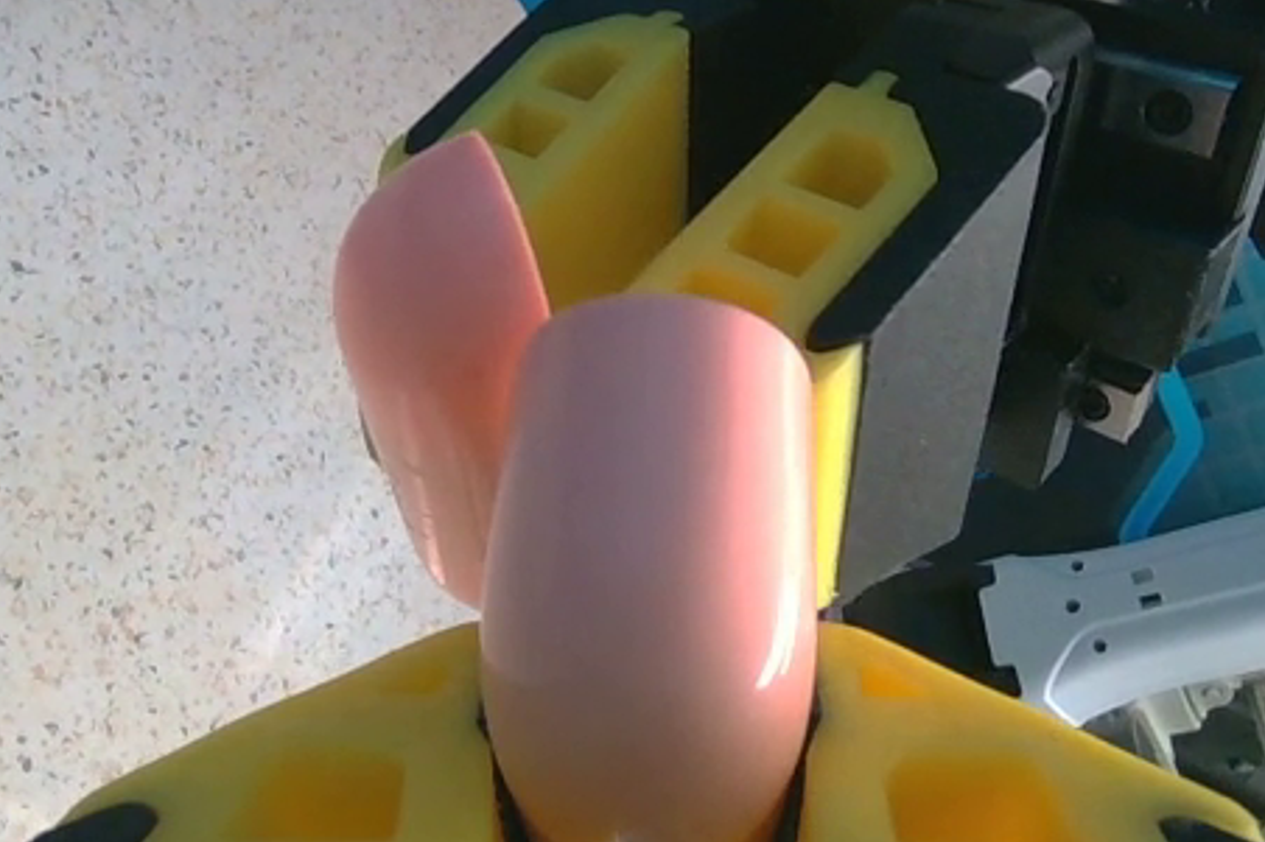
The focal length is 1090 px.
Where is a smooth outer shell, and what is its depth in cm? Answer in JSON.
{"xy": [647, 600], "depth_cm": 5.9}
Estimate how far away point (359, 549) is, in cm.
37.3
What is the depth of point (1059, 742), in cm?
6.8
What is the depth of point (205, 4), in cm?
40.7
